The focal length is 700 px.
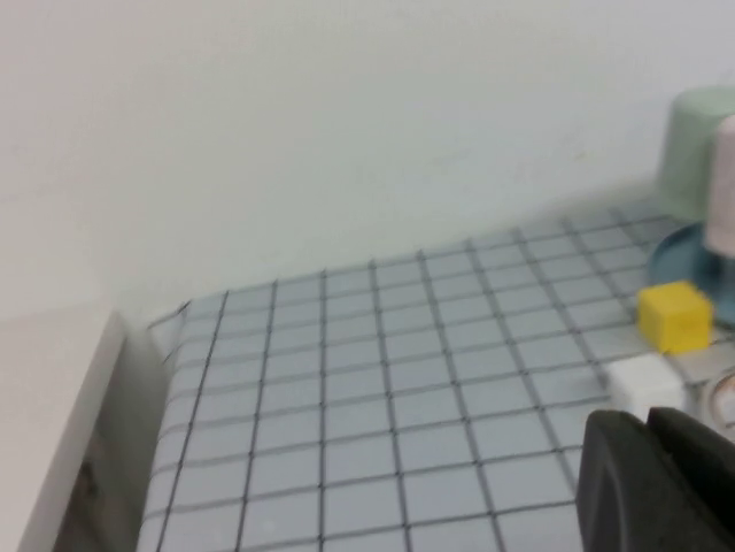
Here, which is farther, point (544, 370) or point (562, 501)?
point (544, 370)

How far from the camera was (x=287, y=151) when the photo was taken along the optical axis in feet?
1.978

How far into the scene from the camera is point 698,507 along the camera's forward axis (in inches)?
3.31

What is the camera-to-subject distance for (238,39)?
557mm

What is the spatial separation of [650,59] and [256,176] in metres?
0.357

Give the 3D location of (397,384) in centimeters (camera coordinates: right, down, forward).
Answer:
(1.9, 7.1, 48.4)

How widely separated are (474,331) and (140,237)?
30.7 cm

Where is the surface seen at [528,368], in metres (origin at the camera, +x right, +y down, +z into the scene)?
(0.108, 0.059, 0.477)

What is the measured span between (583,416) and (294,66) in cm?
35.3

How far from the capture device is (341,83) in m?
0.583

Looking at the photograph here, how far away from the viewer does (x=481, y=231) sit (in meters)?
0.664

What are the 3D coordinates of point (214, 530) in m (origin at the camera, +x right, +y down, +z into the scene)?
(-0.087, 0.139, 0.394)

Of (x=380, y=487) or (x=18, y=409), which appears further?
(x=18, y=409)

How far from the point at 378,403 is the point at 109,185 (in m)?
0.307

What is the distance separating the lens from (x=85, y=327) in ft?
2.048

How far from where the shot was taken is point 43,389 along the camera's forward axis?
0.545 meters

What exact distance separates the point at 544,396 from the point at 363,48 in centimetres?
31.5

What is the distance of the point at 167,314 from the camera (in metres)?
0.657

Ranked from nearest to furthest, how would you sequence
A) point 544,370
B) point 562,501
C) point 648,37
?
point 562,501 → point 544,370 → point 648,37

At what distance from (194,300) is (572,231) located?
0.354m

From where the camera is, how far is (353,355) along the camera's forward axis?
0.525 metres

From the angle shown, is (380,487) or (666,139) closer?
(380,487)

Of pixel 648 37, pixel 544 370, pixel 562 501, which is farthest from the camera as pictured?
pixel 648 37
